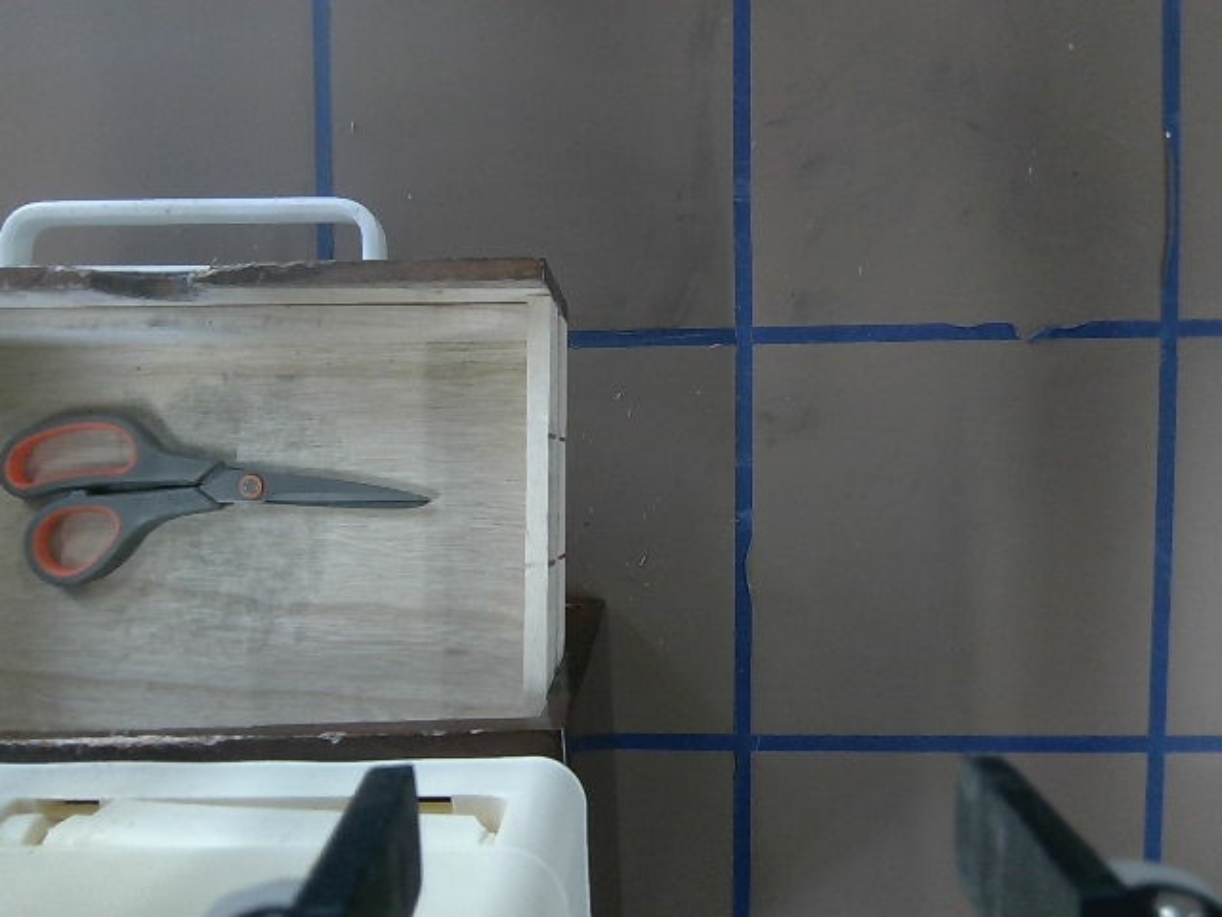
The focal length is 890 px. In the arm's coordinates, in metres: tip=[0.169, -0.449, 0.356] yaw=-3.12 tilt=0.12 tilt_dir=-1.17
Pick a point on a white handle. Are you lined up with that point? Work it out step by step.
White handle: pixel (27, 220)
Where the gripper would land: (670, 564)
Gap right in the image ≈ -0.272 m
Gap up in the image ≈ 0.171 m
Image right, in the arm's axes = (cos(yaw), sin(yaw)) = (cos(-3.12), sin(-3.12)) = (-1.000, -0.022)
Image up, in the arm's axes = (-sin(yaw), cos(yaw)) = (0.022, -1.000)
Move = gap right × image right + gap up × image up = -0.272 × (-1.000, -0.022) + 0.171 × (0.022, -1.000) = (0.276, -0.165) m
Target = tip + move = (0.169, -0.449) + (0.276, -0.165) = (0.445, -0.614) m
Length of the move = √(0.276² + (-0.165)²) = 0.322 m
Lined up (within 0.02 m)? 0.322 ≥ 0.02, so no
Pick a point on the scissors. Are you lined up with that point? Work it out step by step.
Scissors: pixel (117, 482)
Where the gripper would land: (670, 564)
Gap right in the image ≈ -0.251 m
Gap up in the image ≈ 0.057 m
Image right, in the arm's axes = (cos(yaw), sin(yaw)) = (cos(-3.12), sin(-3.12)) = (-1.000, -0.022)
Image up, in the arm's axes = (-sin(yaw), cos(yaw)) = (0.022, -1.000)
Move = gap right × image right + gap up × image up = -0.251 × (-1.000, -0.022) + 0.057 × (0.022, -1.000) = (0.252, -0.051) m
Target = tip + move = (0.169, -0.449) + (0.252, -0.051) = (0.421, -0.500) m
Length of the move = √(0.252² + (-0.051)²) = 0.257 m
Lined up (within 0.02 m)? 0.257 ≥ 0.02, so no
